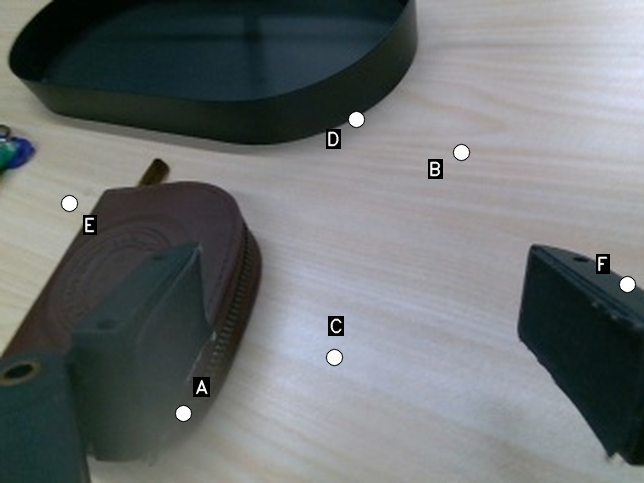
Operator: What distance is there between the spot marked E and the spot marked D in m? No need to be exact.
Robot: 0.17
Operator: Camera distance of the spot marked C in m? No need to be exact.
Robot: 0.16
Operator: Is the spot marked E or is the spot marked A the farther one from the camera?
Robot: spot marked E
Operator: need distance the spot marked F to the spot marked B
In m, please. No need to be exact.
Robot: 0.13
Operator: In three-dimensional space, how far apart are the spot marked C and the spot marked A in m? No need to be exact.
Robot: 0.05
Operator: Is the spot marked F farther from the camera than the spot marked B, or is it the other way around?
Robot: spot marked B
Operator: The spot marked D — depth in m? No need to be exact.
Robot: 0.23
